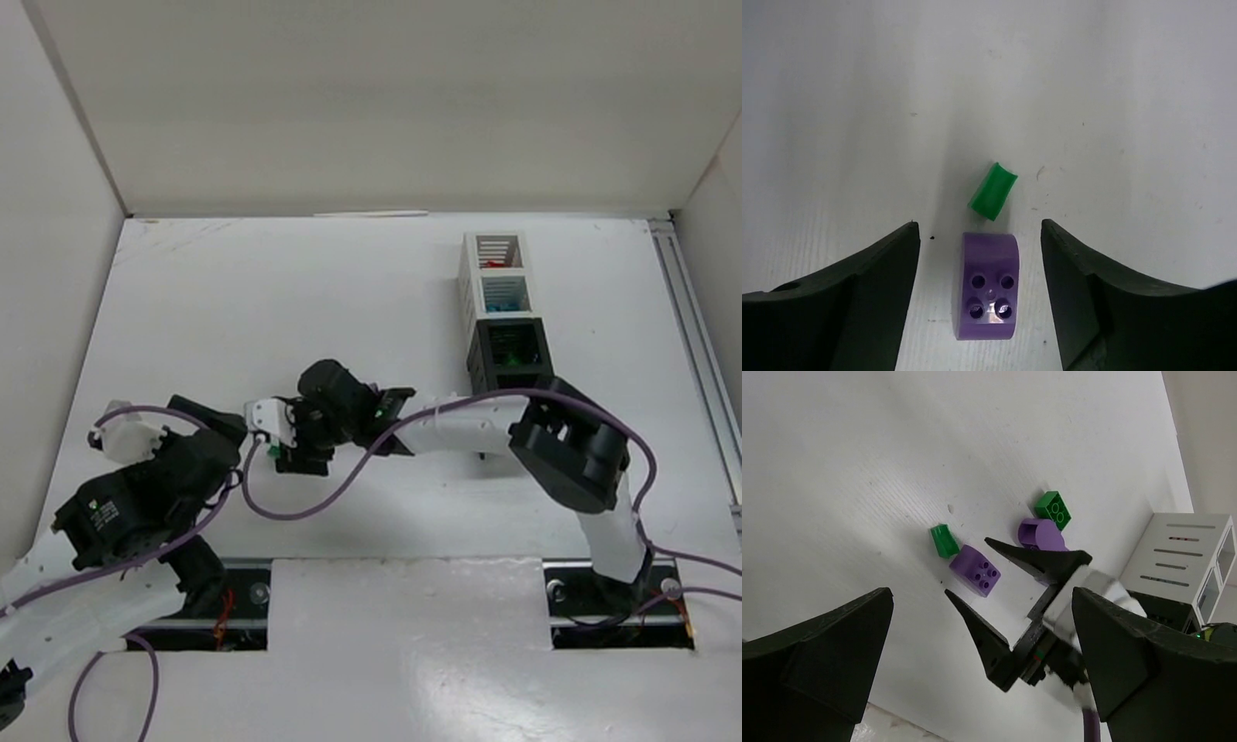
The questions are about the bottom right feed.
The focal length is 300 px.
### How far should the hand move laterally to line up with the green brick seen at (1054, 509)? (Unit: centimetres) A rough figure will do. Use signs: + is right.
+9

